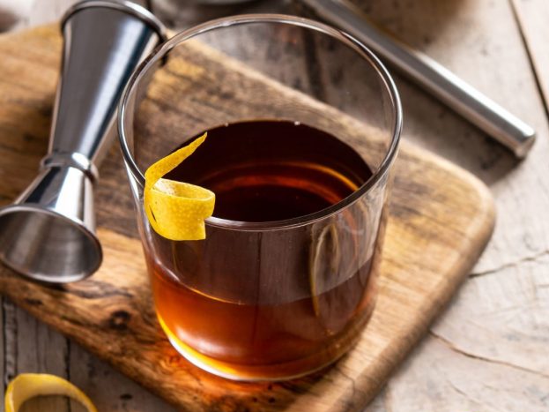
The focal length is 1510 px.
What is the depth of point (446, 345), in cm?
54.7
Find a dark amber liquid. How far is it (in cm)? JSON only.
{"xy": [267, 195], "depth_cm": 50.6}
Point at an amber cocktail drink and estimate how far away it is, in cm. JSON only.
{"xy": [269, 211], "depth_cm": 50.1}
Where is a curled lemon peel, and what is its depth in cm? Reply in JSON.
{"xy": [177, 198], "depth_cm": 44.1}
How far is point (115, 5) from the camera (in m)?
0.577
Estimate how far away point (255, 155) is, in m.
0.508
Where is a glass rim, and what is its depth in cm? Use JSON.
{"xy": [285, 22], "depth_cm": 50.1}
